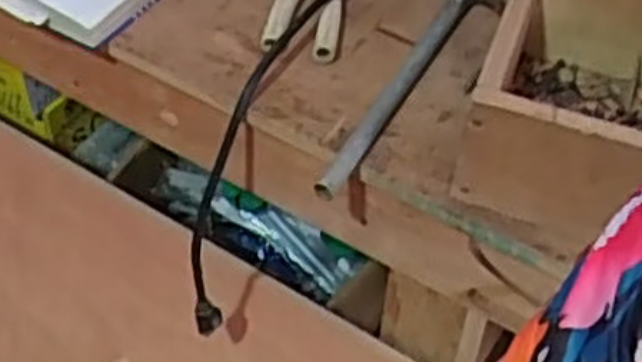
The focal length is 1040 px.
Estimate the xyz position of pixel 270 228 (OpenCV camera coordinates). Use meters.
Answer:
(-0.064, 0.060, 1.321)

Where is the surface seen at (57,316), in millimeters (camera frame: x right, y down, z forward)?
(-345, 178, 1366)

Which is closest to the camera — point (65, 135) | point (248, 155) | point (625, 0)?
point (625, 0)

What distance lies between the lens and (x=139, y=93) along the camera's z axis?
1003 millimetres

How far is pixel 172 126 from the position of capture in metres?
1.018

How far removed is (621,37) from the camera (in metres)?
0.883

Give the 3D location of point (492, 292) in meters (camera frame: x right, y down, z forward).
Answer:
(0.146, 0.095, 0.890)

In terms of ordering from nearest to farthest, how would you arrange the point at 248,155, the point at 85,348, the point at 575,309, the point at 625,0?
the point at 575,309, the point at 625,0, the point at 248,155, the point at 85,348

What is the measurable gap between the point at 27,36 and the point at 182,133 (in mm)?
184

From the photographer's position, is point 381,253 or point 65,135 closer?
point 381,253

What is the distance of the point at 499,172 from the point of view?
2.641ft

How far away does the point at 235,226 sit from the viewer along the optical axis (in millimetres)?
1382

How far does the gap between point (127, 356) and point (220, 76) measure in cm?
47.6

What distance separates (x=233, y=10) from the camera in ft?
3.281

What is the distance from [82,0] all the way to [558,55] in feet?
1.444

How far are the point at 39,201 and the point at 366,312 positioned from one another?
0.432 metres

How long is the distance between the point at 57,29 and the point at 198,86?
146 millimetres

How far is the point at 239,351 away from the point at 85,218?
253 millimetres

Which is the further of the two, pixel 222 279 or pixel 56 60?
pixel 222 279

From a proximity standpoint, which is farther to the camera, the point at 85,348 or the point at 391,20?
the point at 85,348

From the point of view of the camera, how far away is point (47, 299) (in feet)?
4.461

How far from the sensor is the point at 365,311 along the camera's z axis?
47.55 inches

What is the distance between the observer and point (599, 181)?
30.66 inches
